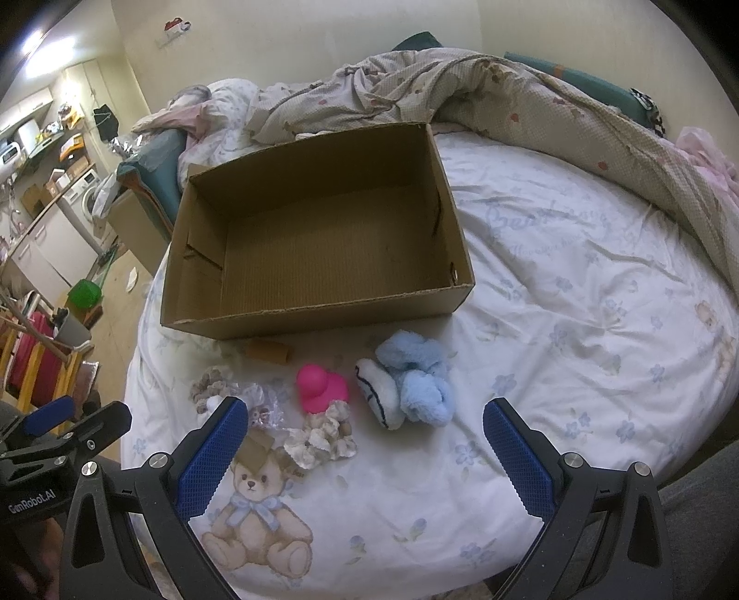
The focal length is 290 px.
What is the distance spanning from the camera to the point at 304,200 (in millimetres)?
348

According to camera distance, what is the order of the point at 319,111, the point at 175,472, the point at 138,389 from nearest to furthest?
the point at 175,472 < the point at 138,389 < the point at 319,111

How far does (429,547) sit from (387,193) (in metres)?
0.380

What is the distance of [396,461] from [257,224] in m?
0.333

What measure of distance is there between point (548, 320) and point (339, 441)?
23.9cm

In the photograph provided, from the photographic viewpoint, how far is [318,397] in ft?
0.782

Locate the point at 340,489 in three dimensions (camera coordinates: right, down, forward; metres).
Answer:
(-0.022, 0.141, 0.205)

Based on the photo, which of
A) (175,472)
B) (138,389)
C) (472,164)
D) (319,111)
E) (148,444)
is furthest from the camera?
(319,111)

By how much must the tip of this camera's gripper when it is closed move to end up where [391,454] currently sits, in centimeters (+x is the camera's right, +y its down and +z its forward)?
(1.9, 7.6, 8.8)

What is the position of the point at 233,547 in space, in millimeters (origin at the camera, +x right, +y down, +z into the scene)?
(-123, 209, 176)

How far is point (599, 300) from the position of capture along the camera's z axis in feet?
0.814

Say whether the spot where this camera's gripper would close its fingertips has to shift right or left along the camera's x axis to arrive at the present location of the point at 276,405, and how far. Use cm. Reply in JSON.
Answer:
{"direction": "left", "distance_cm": 9.0}

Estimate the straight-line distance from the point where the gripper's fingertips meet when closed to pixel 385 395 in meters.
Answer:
0.086

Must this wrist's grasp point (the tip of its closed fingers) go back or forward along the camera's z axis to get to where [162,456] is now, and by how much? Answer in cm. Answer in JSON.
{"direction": "back", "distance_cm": 6.7}

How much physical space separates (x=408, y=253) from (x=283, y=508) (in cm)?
29.0

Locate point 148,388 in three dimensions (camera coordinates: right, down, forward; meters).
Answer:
(-0.293, 0.092, 0.288)

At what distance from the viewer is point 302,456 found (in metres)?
0.203

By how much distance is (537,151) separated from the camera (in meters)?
0.488

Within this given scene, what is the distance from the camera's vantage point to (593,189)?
14.99 inches

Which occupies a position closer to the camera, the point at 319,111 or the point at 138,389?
the point at 138,389

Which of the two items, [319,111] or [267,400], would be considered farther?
[319,111]

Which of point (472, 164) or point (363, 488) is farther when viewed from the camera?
point (472, 164)

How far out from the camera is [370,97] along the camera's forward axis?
1.953 ft

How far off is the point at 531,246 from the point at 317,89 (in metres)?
0.745

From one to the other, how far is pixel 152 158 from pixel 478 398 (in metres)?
0.773

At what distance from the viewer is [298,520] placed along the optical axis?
0.191 m

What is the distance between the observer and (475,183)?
0.410 meters
